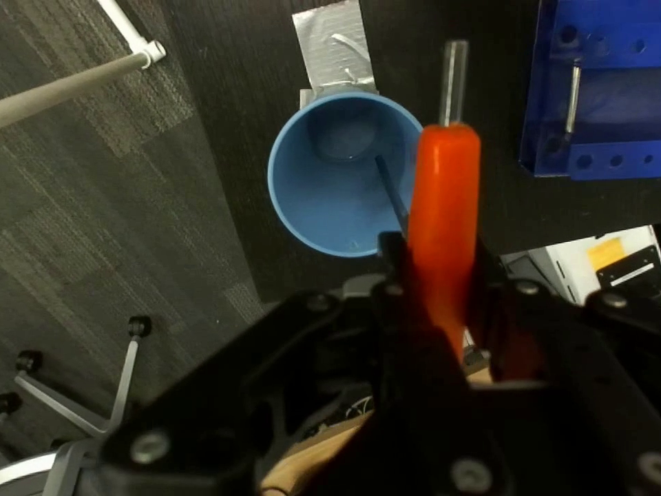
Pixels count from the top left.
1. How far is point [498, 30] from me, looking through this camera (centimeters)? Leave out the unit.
35
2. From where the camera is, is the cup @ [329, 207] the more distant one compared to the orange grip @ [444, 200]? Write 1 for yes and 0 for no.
1
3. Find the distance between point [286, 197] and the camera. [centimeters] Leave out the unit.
29
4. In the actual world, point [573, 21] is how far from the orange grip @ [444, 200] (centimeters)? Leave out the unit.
25
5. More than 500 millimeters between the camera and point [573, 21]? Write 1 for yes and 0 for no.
0
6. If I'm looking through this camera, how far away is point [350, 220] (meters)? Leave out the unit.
0.32
